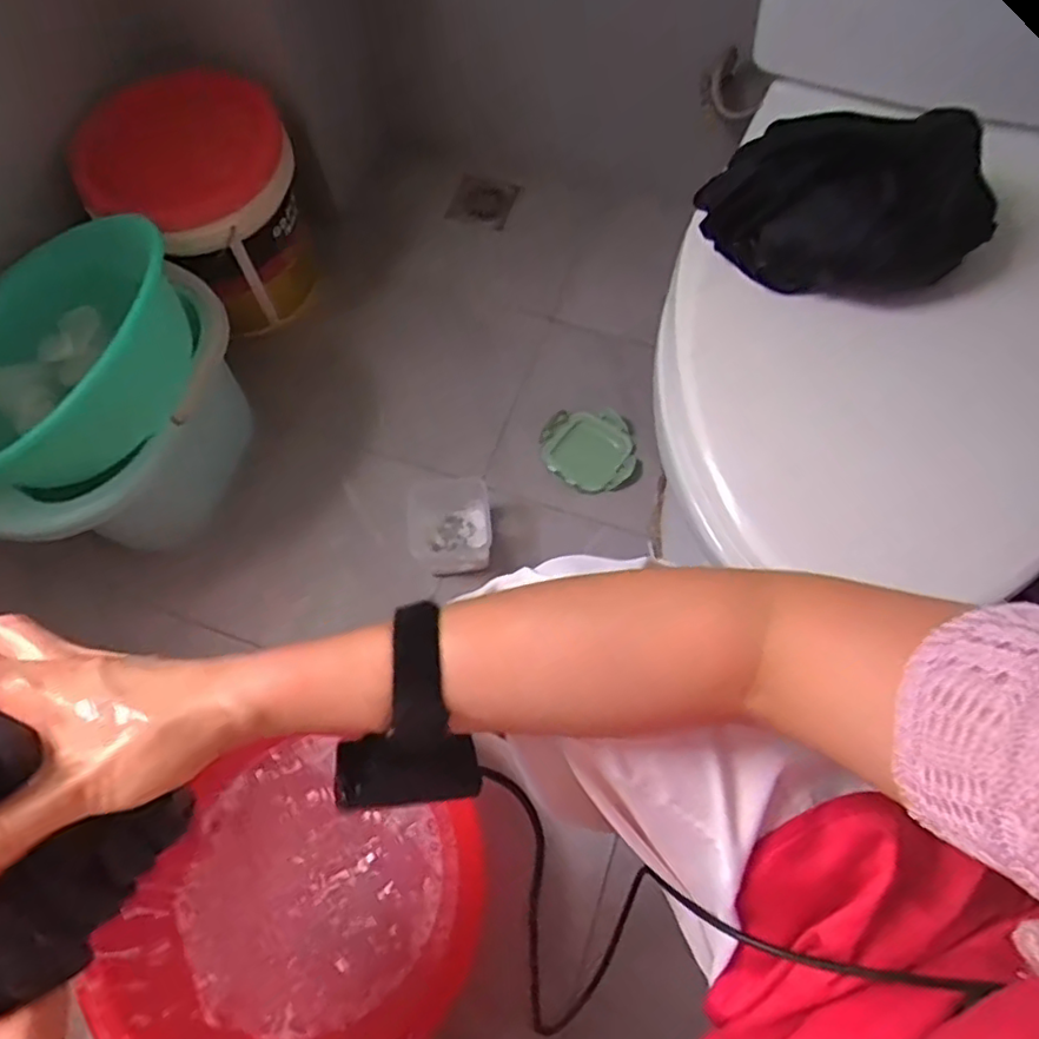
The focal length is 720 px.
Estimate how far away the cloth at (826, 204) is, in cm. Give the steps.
Edge pixels: (696, 210), (995, 198)
Actual size: about 23.0 cm
Size in pixels = sqrt((995 - 696)^2 + (210 - 198)^2) = 299 px
Depth = focal length * actual size / size in pixels = 720 * 23.0 / 299 = 55.4 cm
